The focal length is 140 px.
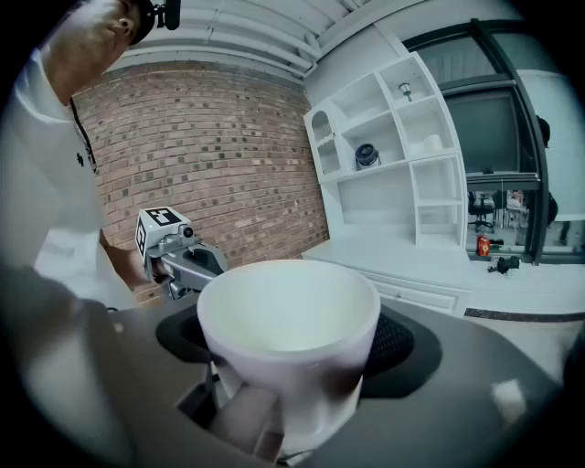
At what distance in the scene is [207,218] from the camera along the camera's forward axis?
2.513 feet

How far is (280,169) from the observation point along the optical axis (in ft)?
3.499

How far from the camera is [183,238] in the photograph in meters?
0.199

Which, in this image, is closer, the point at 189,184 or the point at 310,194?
the point at 189,184

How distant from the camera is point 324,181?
110.8 centimetres

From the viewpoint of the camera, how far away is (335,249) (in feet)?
3.337

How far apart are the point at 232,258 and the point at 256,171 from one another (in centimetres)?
63.6

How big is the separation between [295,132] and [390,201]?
3.437 feet

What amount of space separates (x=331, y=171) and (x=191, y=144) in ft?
3.491

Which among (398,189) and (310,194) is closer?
(398,189)

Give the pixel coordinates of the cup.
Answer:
[287,324]

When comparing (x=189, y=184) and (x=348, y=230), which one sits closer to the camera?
(x=189, y=184)

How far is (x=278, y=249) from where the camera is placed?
107.5 centimetres

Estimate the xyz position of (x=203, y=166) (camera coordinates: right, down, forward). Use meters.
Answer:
(-0.560, -0.400, 0.730)

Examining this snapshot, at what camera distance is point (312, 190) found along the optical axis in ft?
4.212

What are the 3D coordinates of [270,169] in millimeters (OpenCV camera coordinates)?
(-179, -475, 1013)

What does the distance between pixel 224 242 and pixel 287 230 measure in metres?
0.499

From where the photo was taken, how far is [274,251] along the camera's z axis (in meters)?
1.056
